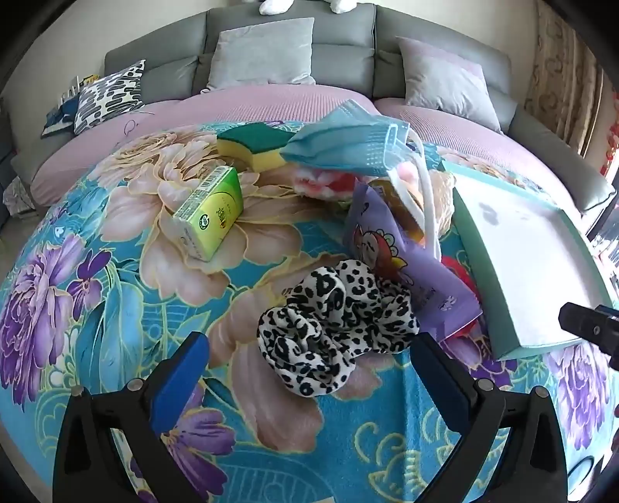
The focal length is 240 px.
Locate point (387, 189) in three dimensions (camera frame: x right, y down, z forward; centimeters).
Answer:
(4.3, -4.2, 11.8)

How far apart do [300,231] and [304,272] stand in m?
0.039

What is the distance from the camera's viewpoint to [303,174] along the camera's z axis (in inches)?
6.04

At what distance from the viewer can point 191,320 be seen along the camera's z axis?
0.454ft

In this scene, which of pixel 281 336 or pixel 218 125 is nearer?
pixel 281 336

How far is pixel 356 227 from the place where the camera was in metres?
0.137

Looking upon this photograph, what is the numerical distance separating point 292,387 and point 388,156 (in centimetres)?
12.3

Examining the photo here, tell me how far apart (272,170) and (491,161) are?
1.620 feet

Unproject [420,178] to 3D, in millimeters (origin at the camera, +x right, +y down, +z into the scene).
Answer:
(58, -45, 108)

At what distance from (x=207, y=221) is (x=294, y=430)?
0.141m

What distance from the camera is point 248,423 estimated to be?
0.333ft

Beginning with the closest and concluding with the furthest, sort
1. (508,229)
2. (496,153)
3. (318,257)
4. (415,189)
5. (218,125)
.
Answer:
1. (415,189)
2. (318,257)
3. (508,229)
4. (218,125)
5. (496,153)

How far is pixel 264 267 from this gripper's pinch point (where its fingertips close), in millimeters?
60

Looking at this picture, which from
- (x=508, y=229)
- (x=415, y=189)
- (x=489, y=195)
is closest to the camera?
(x=415, y=189)

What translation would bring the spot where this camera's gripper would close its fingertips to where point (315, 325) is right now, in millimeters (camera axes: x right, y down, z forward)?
(4, -5, -14)

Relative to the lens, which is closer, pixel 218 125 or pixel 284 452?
pixel 284 452

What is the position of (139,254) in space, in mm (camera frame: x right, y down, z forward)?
(-147, -11, 169)

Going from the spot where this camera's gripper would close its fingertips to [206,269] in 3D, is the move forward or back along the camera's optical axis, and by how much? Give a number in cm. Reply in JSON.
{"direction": "forward", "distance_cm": 3.6}

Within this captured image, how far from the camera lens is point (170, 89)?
0.724 meters

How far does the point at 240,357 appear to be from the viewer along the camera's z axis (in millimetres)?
126

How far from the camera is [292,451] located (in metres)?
0.094

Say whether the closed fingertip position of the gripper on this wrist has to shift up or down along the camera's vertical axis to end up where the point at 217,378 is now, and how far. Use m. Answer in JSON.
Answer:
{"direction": "down", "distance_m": 0.028}

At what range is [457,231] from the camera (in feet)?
0.665

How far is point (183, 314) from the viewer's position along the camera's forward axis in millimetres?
141

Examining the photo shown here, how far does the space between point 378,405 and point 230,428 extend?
8.1 centimetres

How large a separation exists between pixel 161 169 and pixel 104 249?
137 millimetres

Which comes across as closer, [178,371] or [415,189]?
[178,371]
